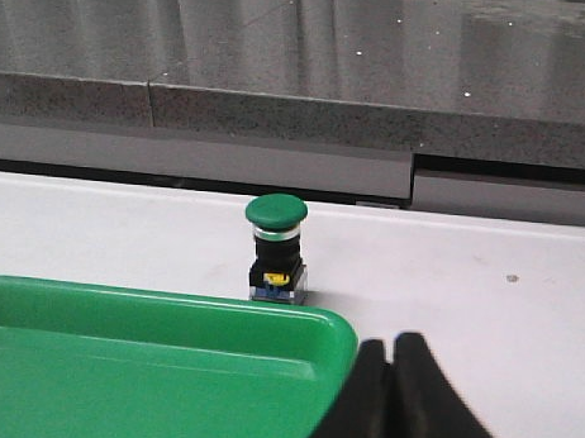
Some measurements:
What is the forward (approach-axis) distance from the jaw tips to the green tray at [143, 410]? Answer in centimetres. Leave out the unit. 17.7
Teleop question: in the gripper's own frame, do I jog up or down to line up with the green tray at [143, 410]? down
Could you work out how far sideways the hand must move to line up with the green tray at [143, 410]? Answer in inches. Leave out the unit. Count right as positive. -5.2
